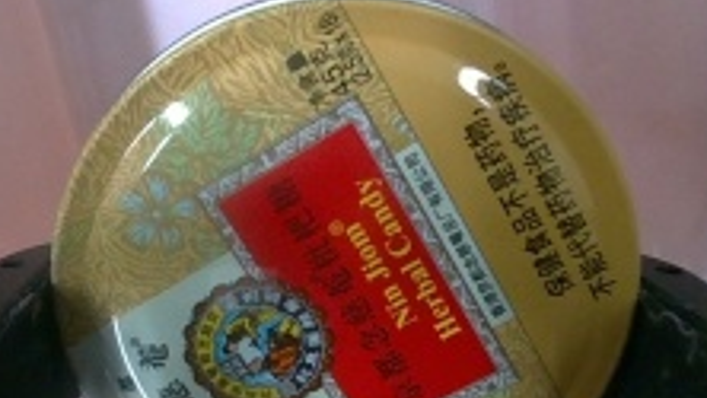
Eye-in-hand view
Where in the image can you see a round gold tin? x=345, y=262
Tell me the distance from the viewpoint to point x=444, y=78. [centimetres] 7.7 centimetres
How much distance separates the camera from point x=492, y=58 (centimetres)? 7.8 centimetres
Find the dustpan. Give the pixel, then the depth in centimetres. I can't see the dustpan here.
